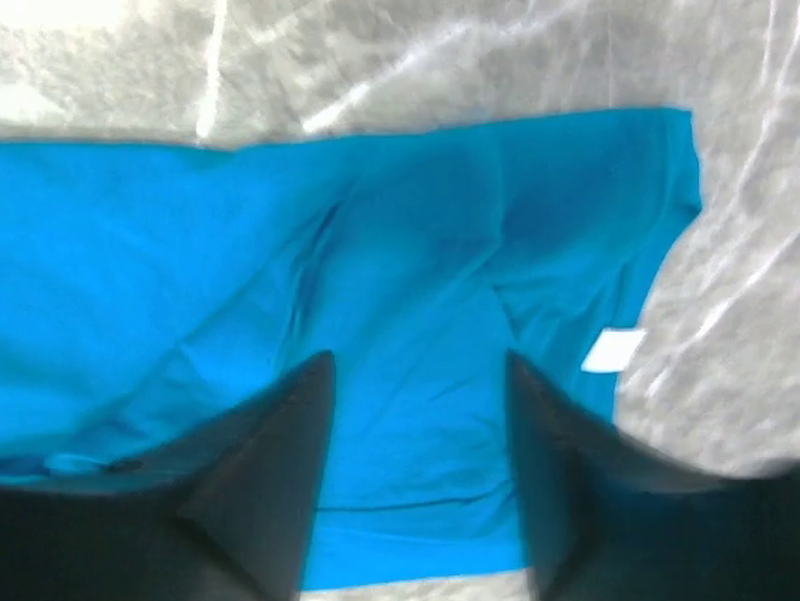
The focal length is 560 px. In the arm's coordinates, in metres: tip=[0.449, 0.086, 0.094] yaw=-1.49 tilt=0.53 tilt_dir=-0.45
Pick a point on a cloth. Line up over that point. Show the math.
Cloth: pixel (151, 282)
Going straight down, the gripper lands at: (370, 266)
Offset right in the image ≈ -0.076 m
Offset up in the image ≈ 0.004 m
Image right, in the arm's axes = (cos(yaw), sin(yaw)) = (cos(-1.49), sin(-1.49)) = (0.081, -0.997)
Image up, in the arm's axes = (-sin(yaw), cos(yaw)) = (0.997, 0.081)
Move = offset right · image right + offset up · image up = -0.076 · (0.081, -0.997) + 0.004 · (0.997, 0.081) = (-0.002, 0.076) m
New position = tip + move = (0.449, 0.086) + (-0.002, 0.076) = (0.447, 0.162) m
Length of the move = √((-0.002)² + 0.076²) = 0.076 m
Lined up to begin with (within 0.02 m)? 0.076 ≥ 0.02, so no
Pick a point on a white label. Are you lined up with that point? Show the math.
White label: pixel (611, 355)
Going straight down, the gripper lands at: (370, 266)
Offset right in the image ≈ 0.115 m
Offset up in the image ≈ -0.059 m
Image right, in the arm's axes = (cos(yaw), sin(yaw)) = (cos(-1.49), sin(-1.49)) = (0.081, -0.997)
Image up, in the arm's axes = (-sin(yaw), cos(yaw)) = (0.997, 0.081)
Move = offset right · image right + offset up · image up = 0.115 · (0.081, -0.997) + (-0.059) · (0.997, 0.081) = (-0.050, -0.119) m
New position = tip + move = (0.449, 0.086) + (-0.050, -0.119) = (0.399, -0.033) m
Length of the move = √((-0.050)² + (-0.119)²) = 0.129 m
Lined up (within 0.02 m)? 0.129 ≥ 0.02, so no
